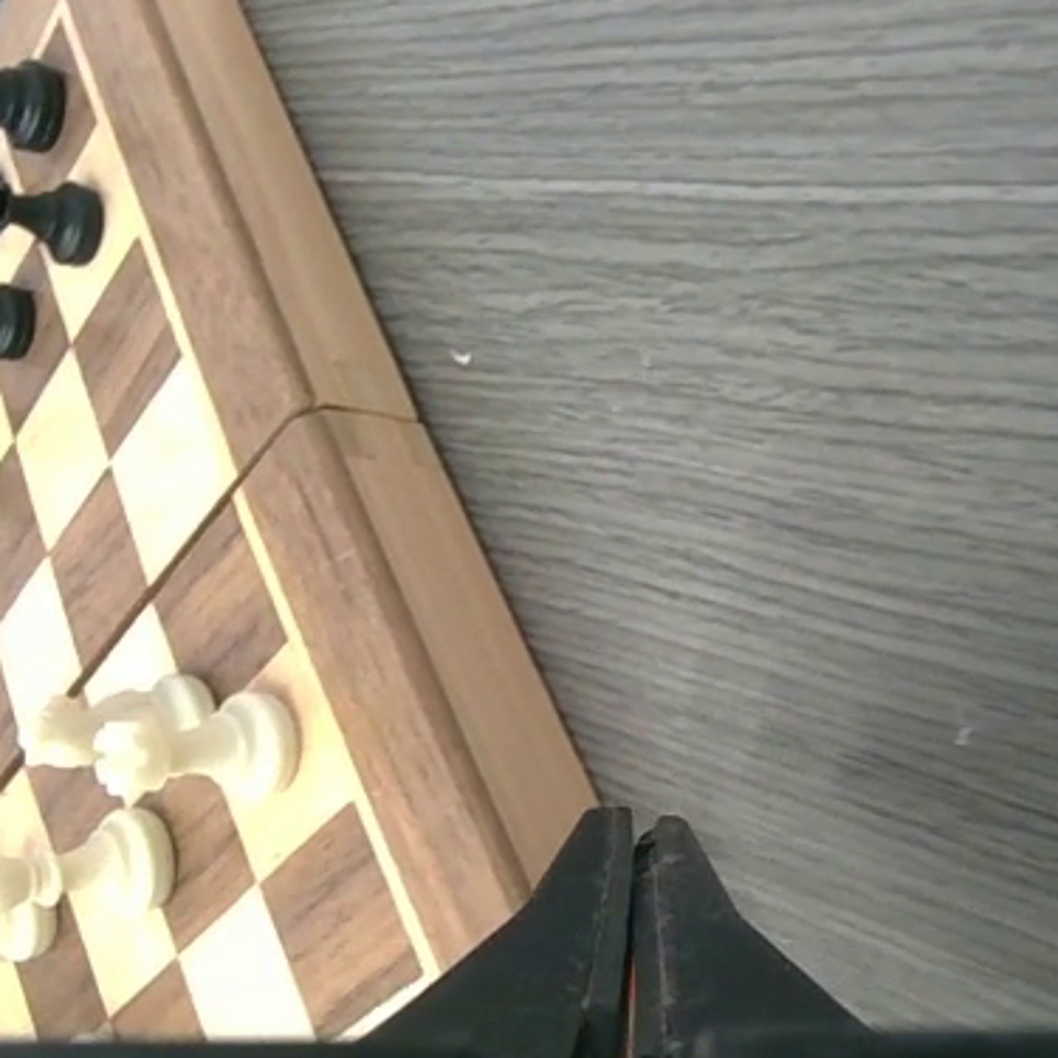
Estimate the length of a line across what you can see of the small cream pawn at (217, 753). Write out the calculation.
True span: about 3.0 cm
Endpoints: (100, 780), (298, 735)
Apparent span = sqrt((298 - 100)^2 + (780 - 735)^2) = 203 px
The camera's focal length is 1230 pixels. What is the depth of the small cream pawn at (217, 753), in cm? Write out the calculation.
Depth = focal length * true span / apparent span = 1230 * 3.0 / 203 = 18.2 cm
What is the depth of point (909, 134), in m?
0.156
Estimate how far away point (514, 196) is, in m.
0.199
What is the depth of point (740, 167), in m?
0.172
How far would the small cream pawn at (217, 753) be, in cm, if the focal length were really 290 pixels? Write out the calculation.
Depth = focal length * true span / apparent span = 290 * 3.0 / 203 = 4.3 cm
